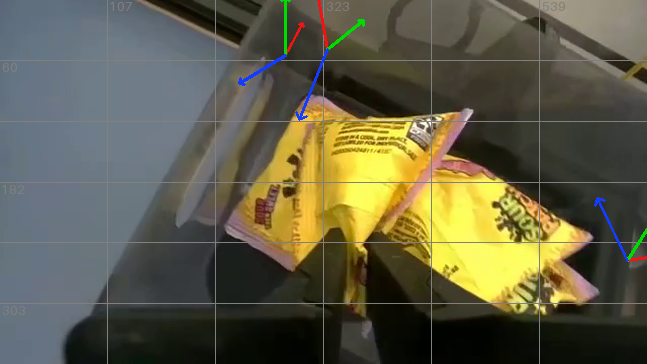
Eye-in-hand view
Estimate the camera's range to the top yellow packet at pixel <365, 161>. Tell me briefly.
Depth: 10.5 centimetres.
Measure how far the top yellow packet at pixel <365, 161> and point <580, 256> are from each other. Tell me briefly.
Somewhere around 14.7 centimetres.
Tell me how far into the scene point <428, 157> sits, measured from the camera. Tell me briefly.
The depth is 10.8 centimetres.
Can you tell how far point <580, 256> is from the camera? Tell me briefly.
17.3 centimetres, roughly.
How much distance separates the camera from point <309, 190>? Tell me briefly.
Its depth is about 11.9 centimetres.
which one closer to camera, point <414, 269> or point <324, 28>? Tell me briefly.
Point <414, 269>, by the look of it.
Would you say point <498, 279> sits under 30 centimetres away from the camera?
yes
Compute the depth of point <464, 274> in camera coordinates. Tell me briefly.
Close to 11.3 centimetres.
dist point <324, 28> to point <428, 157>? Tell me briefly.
Roughly 9.4 centimetres.
